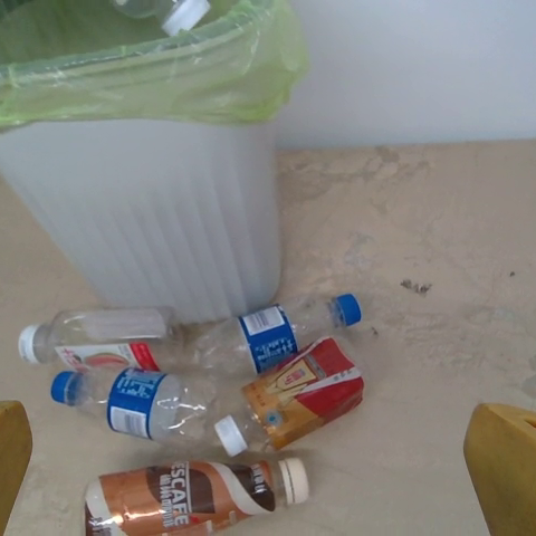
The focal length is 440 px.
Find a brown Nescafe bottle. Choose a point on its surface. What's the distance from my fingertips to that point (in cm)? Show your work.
Where the fingertips would meet: pixel (247, 423), depth ≈ 9.4 cm
Brown Nescafe bottle: pixel (191, 490), depth ≈ 31.3 cm
Ahead = object depth − fingertip depth = 31.3 − 9.4 = 21.9 cm
Right of the fingertips ≈ -3.8 cm
Down from the fingertips ≈ 12.8 cm
Distance = √(ahead² + right² + down²) = √(21.9² + (-3.8)² + 12.8²) = 25.6 cm
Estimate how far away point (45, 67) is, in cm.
23.6
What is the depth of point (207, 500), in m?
0.312
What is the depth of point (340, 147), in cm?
66.0
